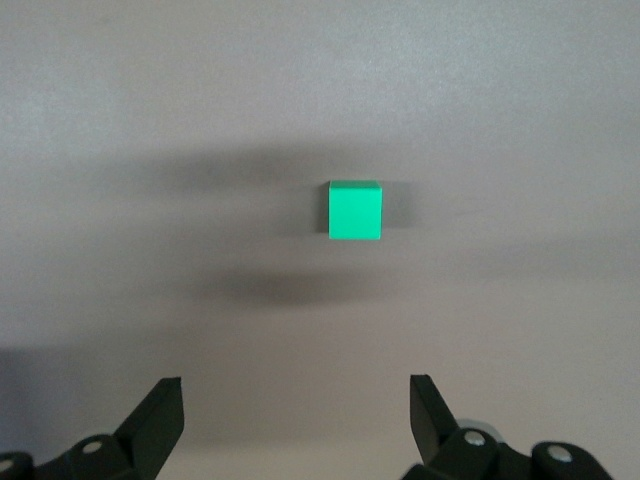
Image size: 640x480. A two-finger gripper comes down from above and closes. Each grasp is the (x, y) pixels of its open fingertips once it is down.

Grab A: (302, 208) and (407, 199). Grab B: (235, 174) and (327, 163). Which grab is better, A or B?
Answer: A

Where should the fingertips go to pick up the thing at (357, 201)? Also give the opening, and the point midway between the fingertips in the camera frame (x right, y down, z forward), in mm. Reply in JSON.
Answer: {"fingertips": [[316, 206], [393, 206]], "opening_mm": 56, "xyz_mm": [24, -25, 282]}

